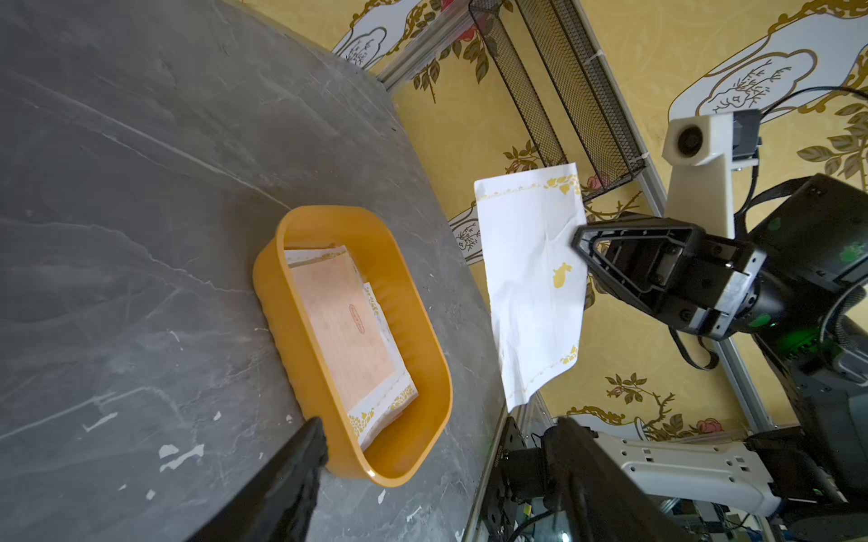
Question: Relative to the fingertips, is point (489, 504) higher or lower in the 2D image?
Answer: lower

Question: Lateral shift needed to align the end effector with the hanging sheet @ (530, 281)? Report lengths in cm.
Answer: right: 6.1

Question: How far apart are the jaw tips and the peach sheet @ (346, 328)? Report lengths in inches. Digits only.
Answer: 9.6

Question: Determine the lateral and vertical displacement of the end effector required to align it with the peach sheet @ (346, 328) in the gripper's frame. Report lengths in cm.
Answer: left: 9.4, down: 11.4

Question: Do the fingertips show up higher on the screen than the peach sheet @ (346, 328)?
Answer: no

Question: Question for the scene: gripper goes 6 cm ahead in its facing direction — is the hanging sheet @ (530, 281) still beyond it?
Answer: yes

